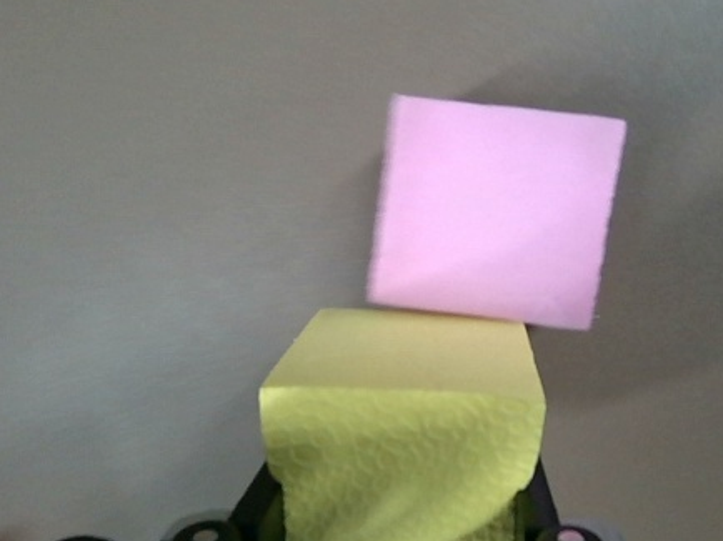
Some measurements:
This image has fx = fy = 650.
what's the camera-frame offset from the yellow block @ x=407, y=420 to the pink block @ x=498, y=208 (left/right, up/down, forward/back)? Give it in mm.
23mm to the right, then 46mm up, then 52mm forward
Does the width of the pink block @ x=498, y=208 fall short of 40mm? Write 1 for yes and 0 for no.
0
